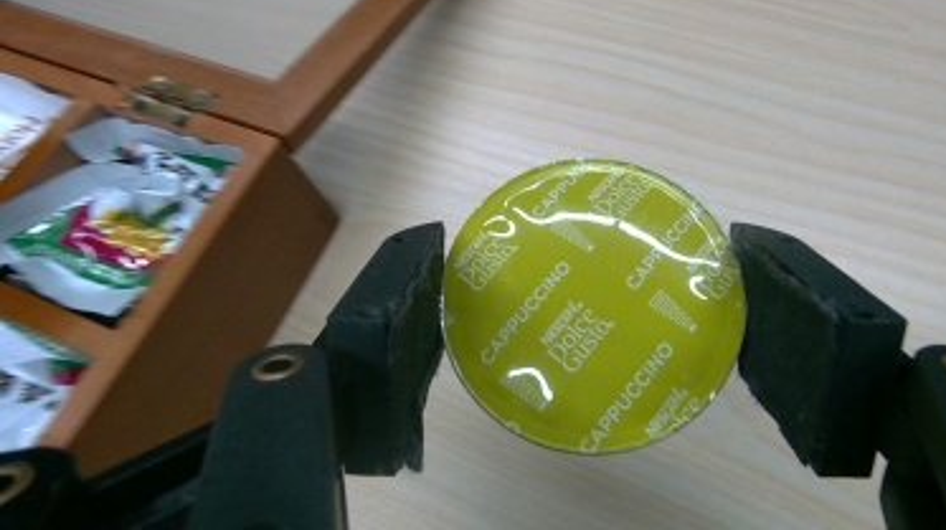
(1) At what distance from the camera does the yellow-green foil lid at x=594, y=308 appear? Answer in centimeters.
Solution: That's 8 centimeters.
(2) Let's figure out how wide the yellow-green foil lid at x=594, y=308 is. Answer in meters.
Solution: That'd be about 0.05 meters.
